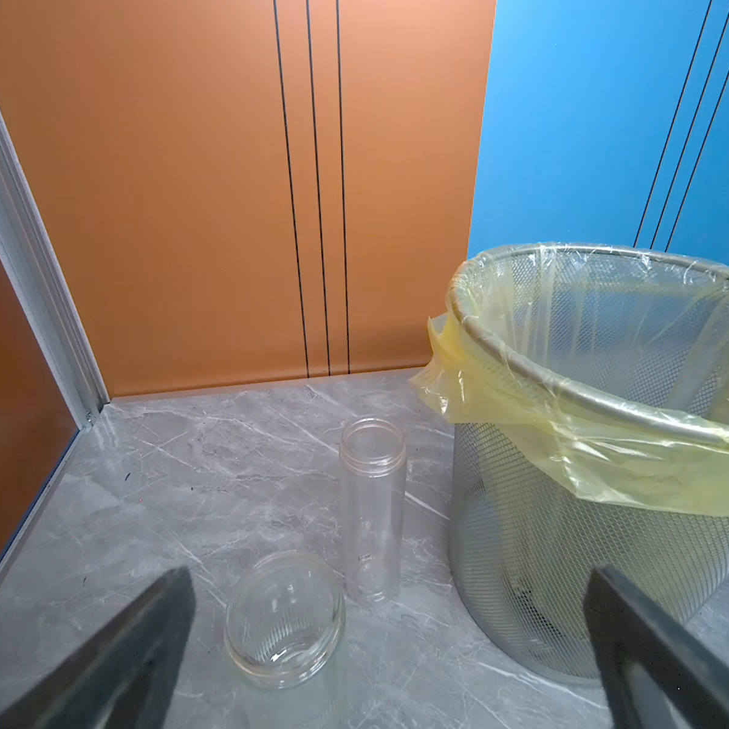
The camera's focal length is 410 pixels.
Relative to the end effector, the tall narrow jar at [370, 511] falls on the left.
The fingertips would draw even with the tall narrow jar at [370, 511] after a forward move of eighteen centimetres.
